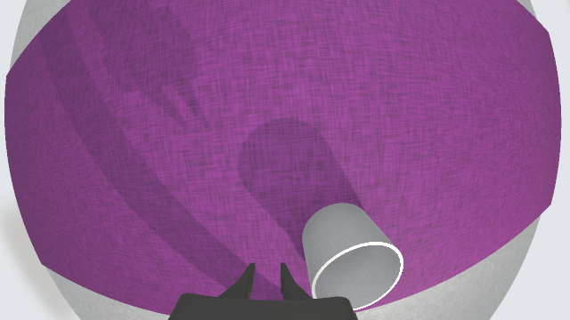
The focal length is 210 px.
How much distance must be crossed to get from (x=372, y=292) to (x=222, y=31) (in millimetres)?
337

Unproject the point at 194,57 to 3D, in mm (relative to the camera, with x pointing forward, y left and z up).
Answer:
(201, 104, 119)

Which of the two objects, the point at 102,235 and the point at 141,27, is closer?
the point at 141,27

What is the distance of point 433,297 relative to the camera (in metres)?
1.496

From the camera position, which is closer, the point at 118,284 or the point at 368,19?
the point at 368,19

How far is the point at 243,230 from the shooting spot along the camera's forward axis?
0.790 ft

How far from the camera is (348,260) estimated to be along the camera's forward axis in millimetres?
245

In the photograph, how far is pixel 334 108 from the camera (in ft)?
0.711

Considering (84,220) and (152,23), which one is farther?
(84,220)

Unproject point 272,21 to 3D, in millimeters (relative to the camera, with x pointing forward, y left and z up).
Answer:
(197, 15, 157)

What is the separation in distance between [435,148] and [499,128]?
0.190m

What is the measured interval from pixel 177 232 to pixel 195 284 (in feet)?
0.324

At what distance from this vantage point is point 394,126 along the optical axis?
0.221 meters

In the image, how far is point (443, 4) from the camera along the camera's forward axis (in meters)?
0.186

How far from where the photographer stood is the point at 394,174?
0.762ft

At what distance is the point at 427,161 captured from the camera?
0.230 meters

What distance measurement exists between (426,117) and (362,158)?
0.107m

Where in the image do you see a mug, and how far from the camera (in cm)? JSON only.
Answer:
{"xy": [354, 267], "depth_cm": 22.8}
